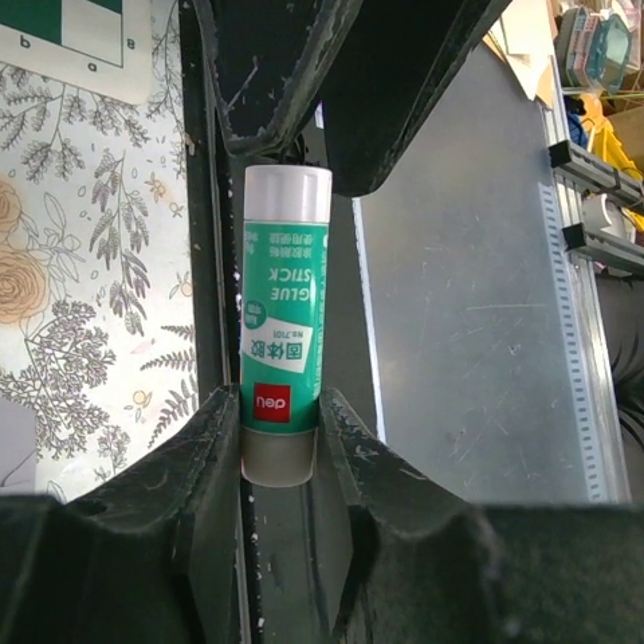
The maximum extent of the glue stick is roughly 73 millimeters.
To grasp the glue stick, the gripper must open about 18 millimeters.
The scene depth at the glue stick is 122 millimeters.
